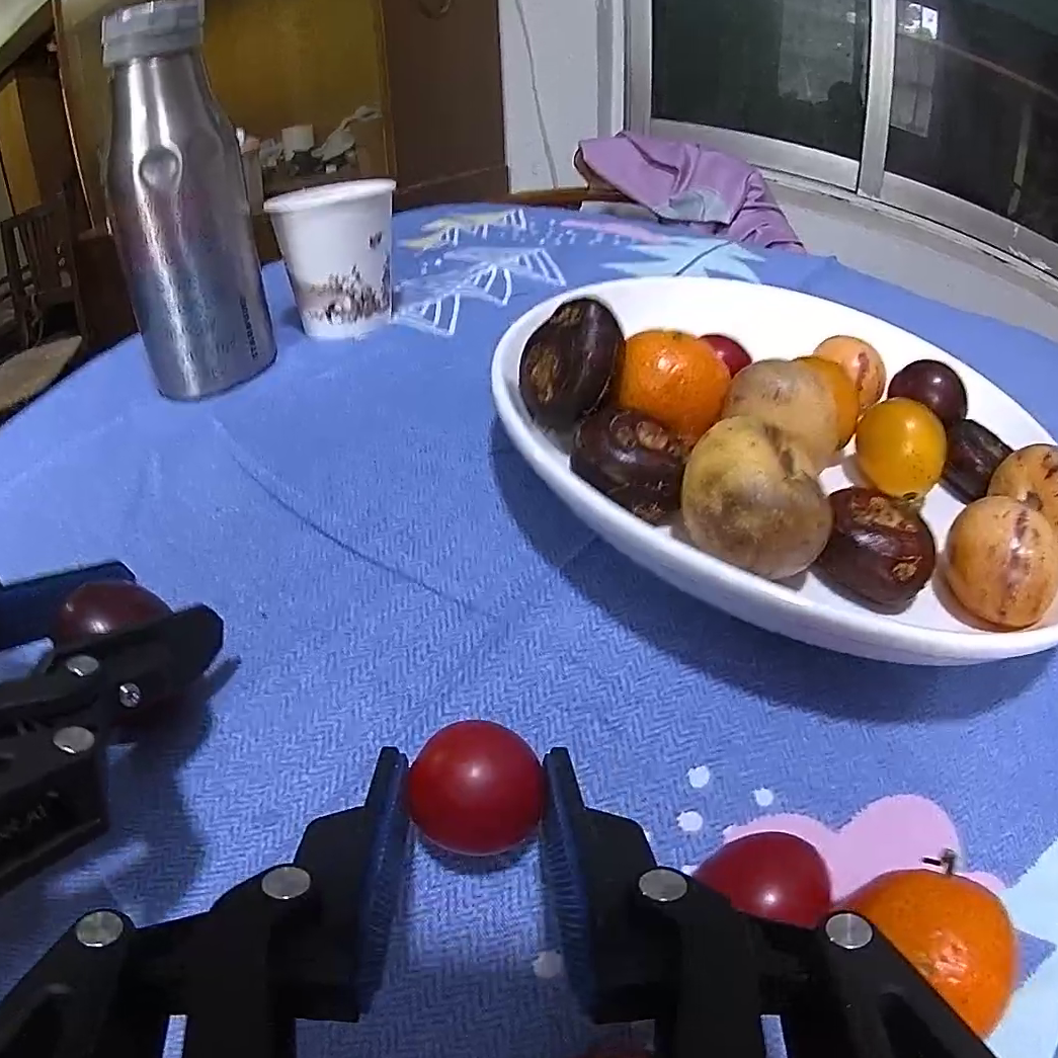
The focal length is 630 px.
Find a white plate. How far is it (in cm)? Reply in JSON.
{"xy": [774, 323], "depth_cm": 27.4}
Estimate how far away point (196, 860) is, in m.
0.132
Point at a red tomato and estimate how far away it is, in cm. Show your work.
Location: (475, 789)
Endpoints: (475, 721), (475, 855)
Span in pixels = 855 - 721 = 134 px
Actual span ≈ 2.6 cm
Distance from the camera = focal length * actual span / span in pixels = 630 * 2.6 / 134 = 12.2 cm
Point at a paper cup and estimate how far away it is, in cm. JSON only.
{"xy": [334, 232], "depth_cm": 27.3}
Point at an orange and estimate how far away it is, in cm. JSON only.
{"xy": [672, 378], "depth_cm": 19.2}
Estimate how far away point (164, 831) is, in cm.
13.6
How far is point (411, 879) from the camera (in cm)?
12.9
